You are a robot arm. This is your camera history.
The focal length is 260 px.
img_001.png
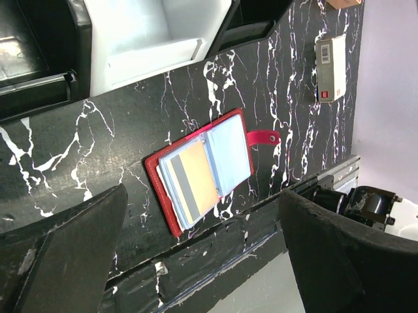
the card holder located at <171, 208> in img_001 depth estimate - 28.8 centimetres
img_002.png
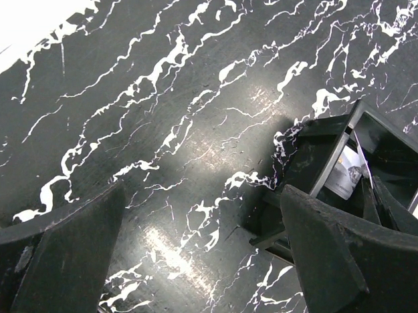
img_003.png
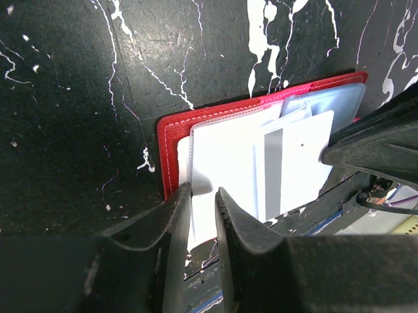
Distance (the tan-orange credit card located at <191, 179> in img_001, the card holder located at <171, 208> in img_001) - 4.0 centimetres
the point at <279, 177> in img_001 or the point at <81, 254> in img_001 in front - The point at <81, 254> in img_001
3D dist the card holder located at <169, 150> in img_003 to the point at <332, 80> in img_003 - 11.9 centimetres
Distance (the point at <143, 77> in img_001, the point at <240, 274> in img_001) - 34.4 centimetres
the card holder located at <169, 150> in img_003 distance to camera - 12.9 centimetres
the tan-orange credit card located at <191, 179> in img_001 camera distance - 29.4 centimetres
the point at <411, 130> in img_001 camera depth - 62.6 centimetres
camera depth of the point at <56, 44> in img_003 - 8.3 centimetres
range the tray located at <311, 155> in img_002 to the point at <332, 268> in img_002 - 21.8 centimetres
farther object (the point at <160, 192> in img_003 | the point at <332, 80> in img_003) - The point at <332, 80> in img_003
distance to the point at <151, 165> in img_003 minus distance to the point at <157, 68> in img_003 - 2.5 centimetres
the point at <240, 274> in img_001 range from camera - 41.3 centimetres
